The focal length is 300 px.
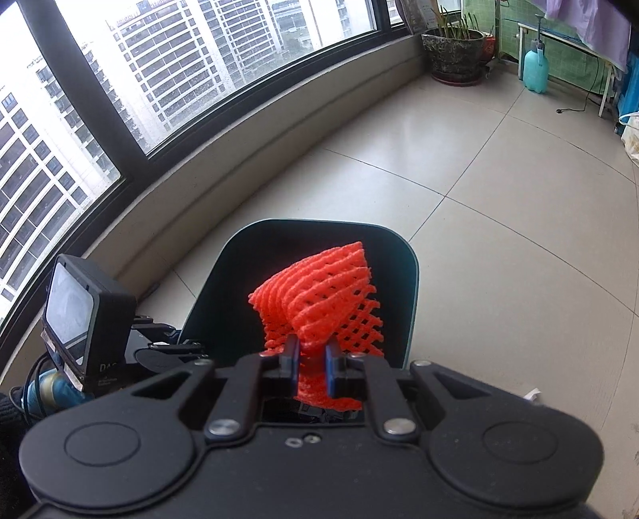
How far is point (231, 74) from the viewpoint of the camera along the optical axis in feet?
2.20

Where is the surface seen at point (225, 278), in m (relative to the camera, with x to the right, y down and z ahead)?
(-0.111, 0.005, 0.352)

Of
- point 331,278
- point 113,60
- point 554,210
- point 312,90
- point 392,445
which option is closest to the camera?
point 392,445

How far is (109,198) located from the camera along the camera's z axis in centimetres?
57.7

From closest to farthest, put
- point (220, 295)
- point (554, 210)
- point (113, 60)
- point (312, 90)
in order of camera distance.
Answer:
point (220, 295)
point (113, 60)
point (554, 210)
point (312, 90)

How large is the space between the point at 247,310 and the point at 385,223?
39.6 centimetres

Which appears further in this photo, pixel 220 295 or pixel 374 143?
pixel 374 143

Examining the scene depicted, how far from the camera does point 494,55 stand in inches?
37.33

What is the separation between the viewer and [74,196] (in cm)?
52.8

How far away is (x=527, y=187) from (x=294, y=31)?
0.81 metres

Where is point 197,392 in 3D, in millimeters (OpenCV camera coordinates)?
(-33, 33, 73)

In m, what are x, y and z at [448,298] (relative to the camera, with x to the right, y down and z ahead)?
(0.245, 0.045, 0.524)

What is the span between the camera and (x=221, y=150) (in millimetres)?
704

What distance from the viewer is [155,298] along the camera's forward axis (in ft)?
2.40

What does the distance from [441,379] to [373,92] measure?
1.12 meters

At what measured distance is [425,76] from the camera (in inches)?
41.04

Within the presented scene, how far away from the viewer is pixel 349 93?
87.5 centimetres

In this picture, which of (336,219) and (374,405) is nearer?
(374,405)

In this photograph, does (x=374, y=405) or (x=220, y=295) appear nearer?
(x=374, y=405)

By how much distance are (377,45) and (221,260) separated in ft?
3.41

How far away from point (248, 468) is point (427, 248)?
0.61 meters

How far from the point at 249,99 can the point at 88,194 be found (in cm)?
49.0

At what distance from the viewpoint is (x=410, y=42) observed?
90.5cm
